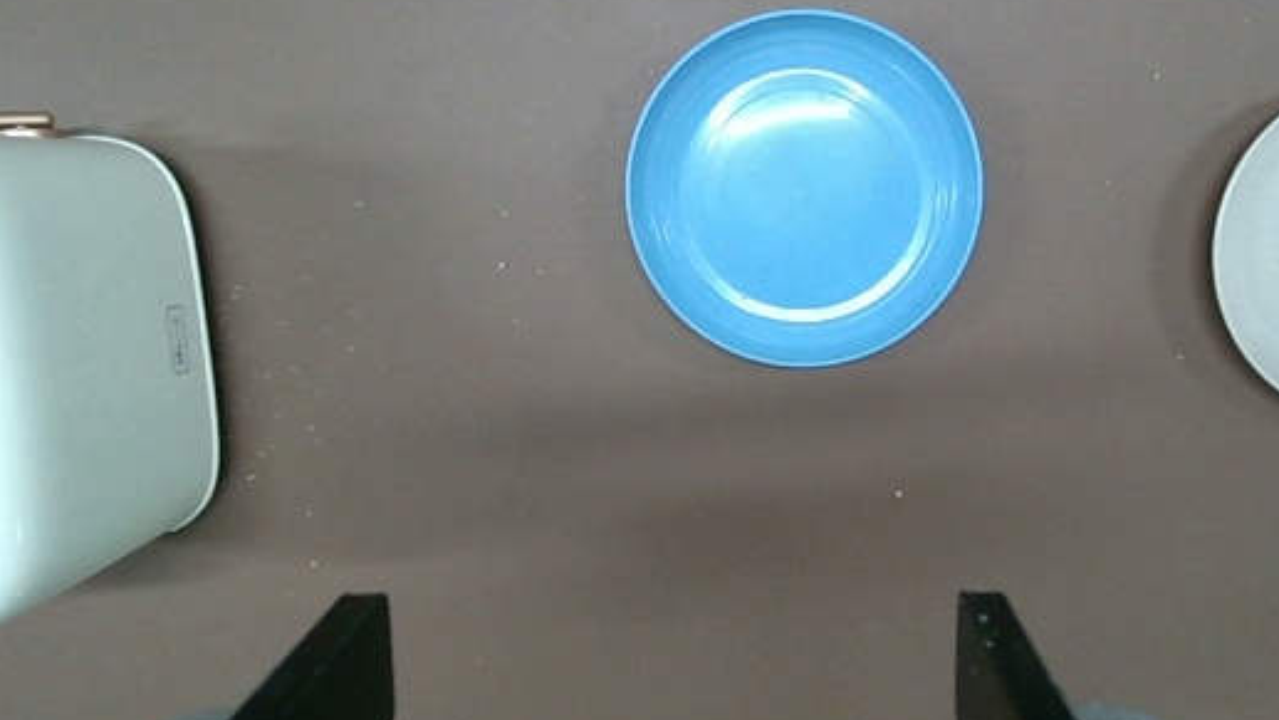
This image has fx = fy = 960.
The blue plate has a width of 20 cm.
Of the blue plate and the white toaster, the lower depth value goes to the white toaster.
